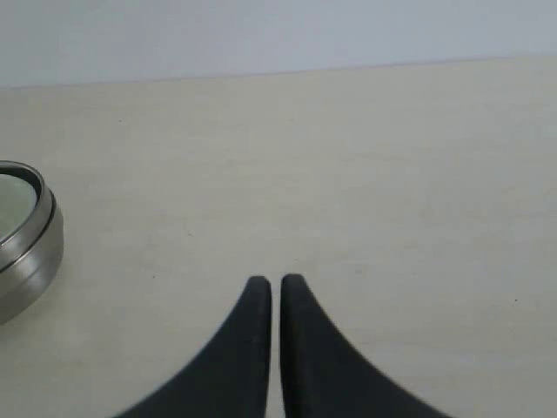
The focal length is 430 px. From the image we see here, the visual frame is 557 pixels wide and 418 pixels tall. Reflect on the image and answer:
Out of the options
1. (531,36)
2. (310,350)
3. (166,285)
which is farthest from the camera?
(531,36)

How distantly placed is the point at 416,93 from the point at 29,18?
1.810 ft

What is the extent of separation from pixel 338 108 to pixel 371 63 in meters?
0.140

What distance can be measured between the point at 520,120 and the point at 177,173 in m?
0.392

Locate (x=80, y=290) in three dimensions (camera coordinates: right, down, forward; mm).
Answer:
(-156, 79, 343)

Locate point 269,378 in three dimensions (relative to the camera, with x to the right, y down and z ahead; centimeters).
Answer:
(-0.2, 4.3, 9.9)

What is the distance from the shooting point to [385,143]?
18.88 inches

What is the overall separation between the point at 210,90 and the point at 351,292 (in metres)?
0.411

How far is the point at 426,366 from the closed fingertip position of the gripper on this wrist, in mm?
194

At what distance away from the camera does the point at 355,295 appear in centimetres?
31.8

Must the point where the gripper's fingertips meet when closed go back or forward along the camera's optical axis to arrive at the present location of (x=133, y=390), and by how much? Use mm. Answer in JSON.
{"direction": "forward", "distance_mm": 153}

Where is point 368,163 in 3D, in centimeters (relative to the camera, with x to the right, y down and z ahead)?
(9.6, -3.0, 45.2)

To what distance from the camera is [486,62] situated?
2.080 feet

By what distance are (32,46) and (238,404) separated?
2.379ft

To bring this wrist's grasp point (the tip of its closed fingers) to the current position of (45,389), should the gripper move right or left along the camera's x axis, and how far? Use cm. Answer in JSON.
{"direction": "left", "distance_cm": 14.8}

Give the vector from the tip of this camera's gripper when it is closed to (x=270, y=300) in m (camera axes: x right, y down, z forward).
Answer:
(-0.001, -0.007, -0.021)

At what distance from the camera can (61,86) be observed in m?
0.680

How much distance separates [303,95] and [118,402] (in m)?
0.440

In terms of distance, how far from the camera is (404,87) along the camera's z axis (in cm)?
58.7

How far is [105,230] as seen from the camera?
398 mm

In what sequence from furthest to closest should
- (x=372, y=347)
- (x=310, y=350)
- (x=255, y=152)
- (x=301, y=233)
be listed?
(x=255, y=152), (x=301, y=233), (x=372, y=347), (x=310, y=350)

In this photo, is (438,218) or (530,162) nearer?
(438,218)

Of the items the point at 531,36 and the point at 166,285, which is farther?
the point at 531,36

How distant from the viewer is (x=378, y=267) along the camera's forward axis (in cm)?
33.7

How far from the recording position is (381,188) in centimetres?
41.6

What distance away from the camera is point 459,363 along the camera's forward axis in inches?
10.67
